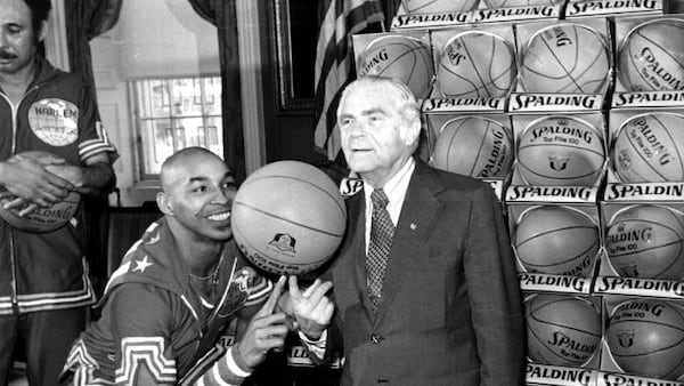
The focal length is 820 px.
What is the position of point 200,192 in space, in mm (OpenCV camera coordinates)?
(-444, -2, 2578)

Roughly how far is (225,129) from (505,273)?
495 cm

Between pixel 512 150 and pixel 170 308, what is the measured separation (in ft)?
5.54

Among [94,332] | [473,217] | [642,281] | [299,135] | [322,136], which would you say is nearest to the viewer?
[473,217]

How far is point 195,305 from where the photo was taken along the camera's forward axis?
8.43ft

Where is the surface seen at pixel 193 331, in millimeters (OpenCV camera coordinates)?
(-467, 434, 2582)

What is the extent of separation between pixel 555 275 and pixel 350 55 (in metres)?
2.08

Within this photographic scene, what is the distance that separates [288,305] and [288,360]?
1.25 meters

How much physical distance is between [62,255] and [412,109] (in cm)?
195

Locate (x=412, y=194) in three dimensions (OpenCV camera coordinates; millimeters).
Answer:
(195, 5, 2295)

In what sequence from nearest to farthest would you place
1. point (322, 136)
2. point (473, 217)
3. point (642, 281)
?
point (473, 217) < point (642, 281) < point (322, 136)

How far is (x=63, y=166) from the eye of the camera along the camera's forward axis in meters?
3.38

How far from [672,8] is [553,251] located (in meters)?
1.83

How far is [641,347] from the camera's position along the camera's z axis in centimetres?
326

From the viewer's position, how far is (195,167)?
2578 mm

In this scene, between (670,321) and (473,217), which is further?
(670,321)

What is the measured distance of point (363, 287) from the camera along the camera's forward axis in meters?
2.33

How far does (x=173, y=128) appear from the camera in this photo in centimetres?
775

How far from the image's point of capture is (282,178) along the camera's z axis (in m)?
2.50

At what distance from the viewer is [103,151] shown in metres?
3.64

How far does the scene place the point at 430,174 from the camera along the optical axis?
7.68 ft

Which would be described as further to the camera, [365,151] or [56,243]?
[56,243]

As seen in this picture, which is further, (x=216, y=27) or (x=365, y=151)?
(x=216, y=27)
